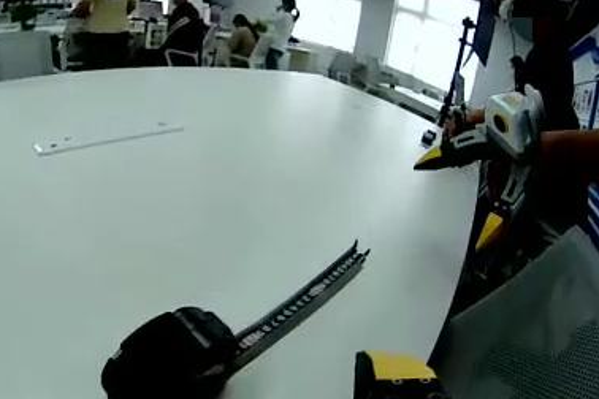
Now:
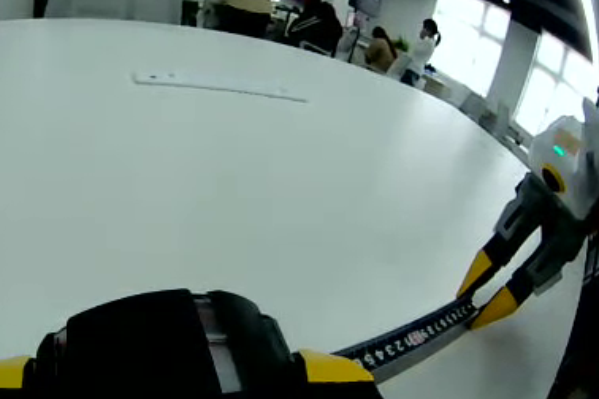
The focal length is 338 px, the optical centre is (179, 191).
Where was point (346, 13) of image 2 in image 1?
[202, 10]
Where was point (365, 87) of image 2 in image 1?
[238, 90]
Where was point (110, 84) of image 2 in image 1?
[21, 162]
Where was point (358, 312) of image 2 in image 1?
[270, 291]
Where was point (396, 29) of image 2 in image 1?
[254, 12]
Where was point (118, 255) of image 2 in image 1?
[96, 306]
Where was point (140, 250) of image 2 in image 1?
[109, 298]
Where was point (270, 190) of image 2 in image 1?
[180, 223]
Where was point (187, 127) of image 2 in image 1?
[100, 187]
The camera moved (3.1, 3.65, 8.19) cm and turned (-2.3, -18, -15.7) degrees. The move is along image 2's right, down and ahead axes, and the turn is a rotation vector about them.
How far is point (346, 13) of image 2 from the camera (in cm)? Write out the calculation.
In image 1: (202, 10)
Lens distortion: too large to triangulate
Depth by eye ≈ 548.6 cm
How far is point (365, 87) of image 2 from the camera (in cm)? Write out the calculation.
In image 1: (238, 90)
Lens distortion: too large to triangulate
Depth by eye ≈ 70.2 cm
